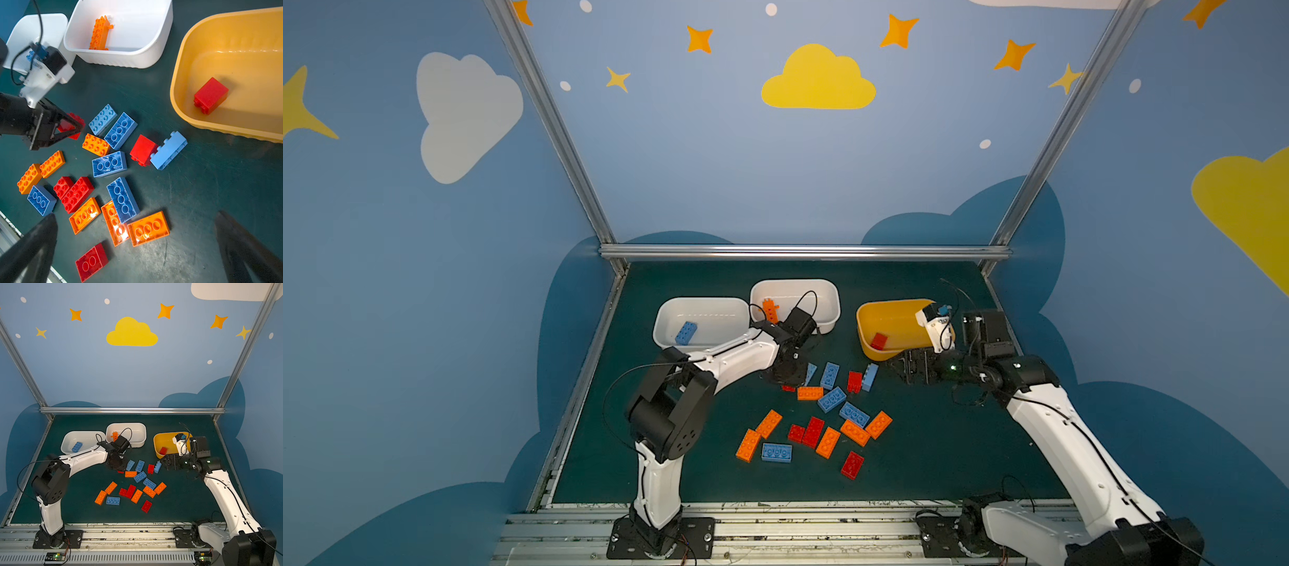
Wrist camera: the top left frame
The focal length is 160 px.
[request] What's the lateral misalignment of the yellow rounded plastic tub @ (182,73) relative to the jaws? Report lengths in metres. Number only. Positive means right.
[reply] +0.082
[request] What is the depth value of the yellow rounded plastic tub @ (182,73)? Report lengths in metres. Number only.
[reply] 0.261
